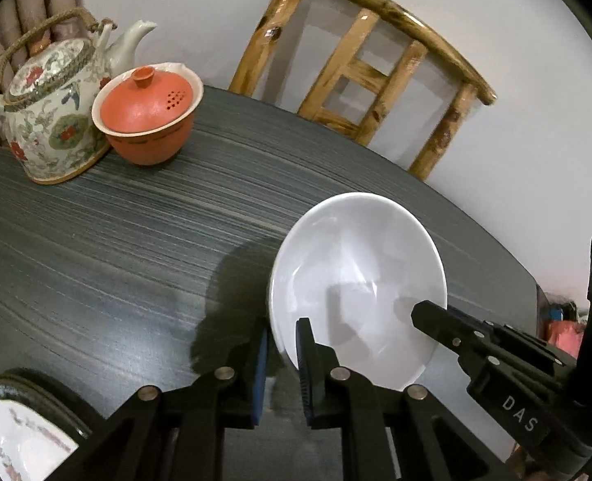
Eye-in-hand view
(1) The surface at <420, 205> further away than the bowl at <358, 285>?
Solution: Yep
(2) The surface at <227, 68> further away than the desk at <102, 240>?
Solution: Yep
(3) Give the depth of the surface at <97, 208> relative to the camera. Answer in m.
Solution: 0.168 m
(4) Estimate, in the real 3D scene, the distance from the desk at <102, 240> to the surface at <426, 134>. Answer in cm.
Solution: 55.8 cm
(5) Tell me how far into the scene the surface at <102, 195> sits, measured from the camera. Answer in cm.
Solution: 17.2 cm
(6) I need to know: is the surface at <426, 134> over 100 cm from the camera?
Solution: Nope
